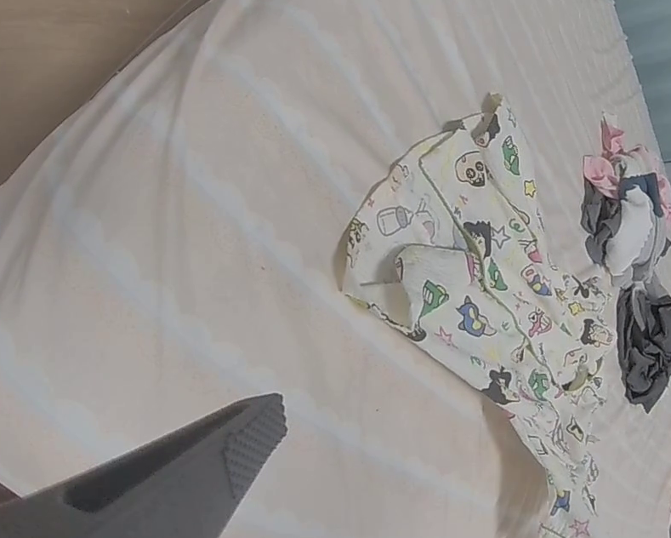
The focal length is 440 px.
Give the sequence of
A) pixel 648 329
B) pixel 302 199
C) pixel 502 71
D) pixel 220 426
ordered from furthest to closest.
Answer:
1. pixel 648 329
2. pixel 502 71
3. pixel 302 199
4. pixel 220 426

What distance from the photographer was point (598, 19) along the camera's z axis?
2.794 feet

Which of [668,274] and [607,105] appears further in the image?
[668,274]

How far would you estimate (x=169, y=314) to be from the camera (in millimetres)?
267

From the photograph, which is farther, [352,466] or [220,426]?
[352,466]

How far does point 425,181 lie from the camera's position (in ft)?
1.339

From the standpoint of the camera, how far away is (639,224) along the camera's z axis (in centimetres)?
68.6

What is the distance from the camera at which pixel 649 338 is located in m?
0.817

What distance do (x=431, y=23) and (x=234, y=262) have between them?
1.091 ft

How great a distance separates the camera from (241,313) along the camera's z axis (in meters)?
0.295

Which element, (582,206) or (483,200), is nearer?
(483,200)

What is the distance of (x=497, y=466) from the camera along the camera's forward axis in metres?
0.468

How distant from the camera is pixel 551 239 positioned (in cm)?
60.0

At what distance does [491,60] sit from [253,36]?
1.111ft

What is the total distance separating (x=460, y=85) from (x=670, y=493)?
1.536m

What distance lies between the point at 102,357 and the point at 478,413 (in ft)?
1.162

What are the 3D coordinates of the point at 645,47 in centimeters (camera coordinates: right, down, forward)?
(114.8, -83.7, 124.5)

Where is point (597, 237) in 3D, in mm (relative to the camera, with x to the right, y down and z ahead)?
(468, -44, 704)

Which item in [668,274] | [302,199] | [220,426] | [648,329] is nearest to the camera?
[220,426]

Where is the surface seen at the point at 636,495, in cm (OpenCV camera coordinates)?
(70.6, 62.5, 91.2)

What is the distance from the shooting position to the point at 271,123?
0.313 metres

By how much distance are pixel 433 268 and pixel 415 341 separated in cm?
6.6

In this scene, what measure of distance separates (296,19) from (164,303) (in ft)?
0.772
